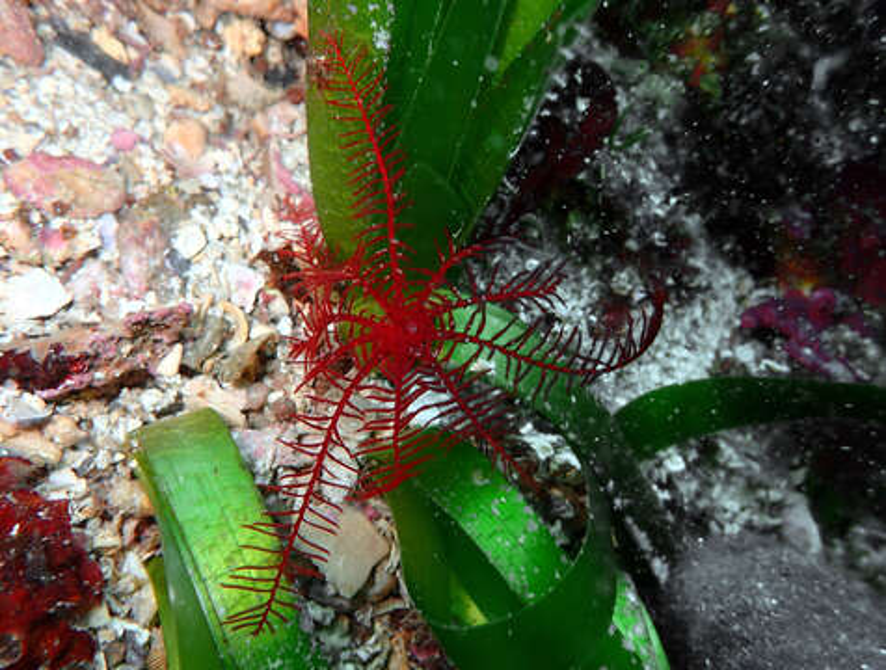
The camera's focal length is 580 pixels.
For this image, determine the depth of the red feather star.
60 mm
